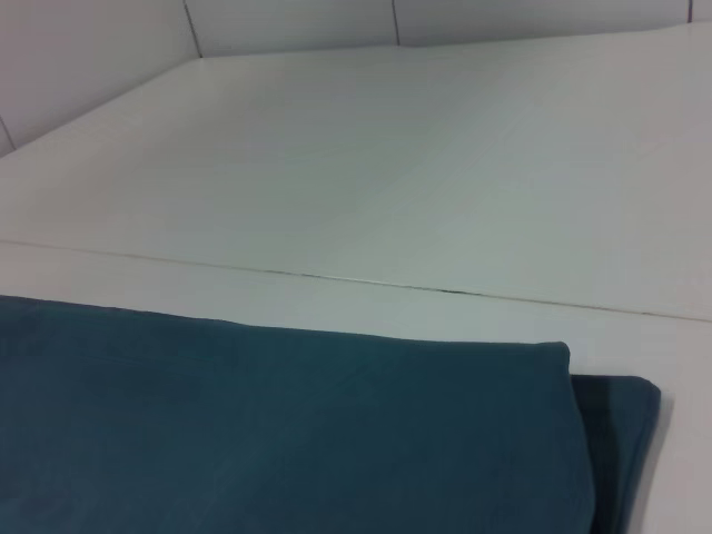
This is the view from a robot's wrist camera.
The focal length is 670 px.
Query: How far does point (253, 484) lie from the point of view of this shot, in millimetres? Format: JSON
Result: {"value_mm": 333}
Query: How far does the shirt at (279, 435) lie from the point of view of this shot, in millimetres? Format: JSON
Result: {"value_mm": 356}
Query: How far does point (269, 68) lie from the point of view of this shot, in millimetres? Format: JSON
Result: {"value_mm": 1057}
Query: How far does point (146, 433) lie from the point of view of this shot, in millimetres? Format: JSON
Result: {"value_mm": 381}
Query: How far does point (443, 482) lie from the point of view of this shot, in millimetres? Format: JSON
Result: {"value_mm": 310}
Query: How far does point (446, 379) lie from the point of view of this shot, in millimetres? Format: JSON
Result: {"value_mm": 363}
